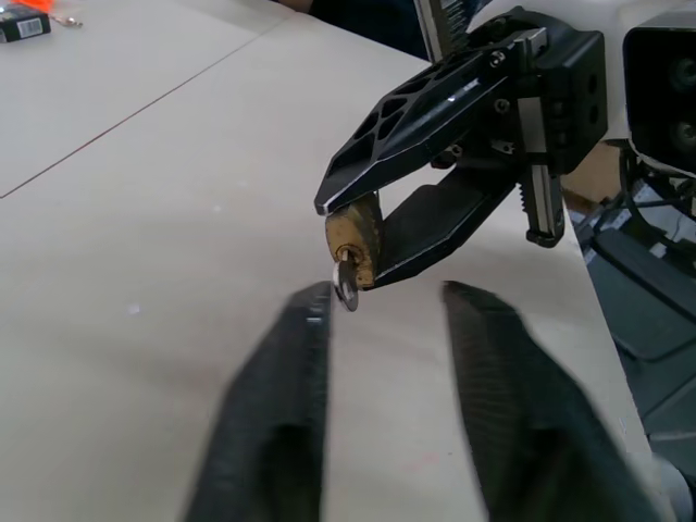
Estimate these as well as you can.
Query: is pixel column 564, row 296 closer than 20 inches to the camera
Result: yep
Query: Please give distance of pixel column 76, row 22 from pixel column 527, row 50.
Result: approximately 16.1 inches
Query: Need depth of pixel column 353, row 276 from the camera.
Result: approximately 4.4 inches
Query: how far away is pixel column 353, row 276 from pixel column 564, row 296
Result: approximately 9.3 inches
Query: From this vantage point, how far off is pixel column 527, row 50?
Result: approximately 4.8 inches
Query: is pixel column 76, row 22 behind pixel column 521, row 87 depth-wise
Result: yep
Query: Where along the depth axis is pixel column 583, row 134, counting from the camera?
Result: approximately 5.3 inches
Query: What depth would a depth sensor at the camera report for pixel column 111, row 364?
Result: approximately 6.6 inches
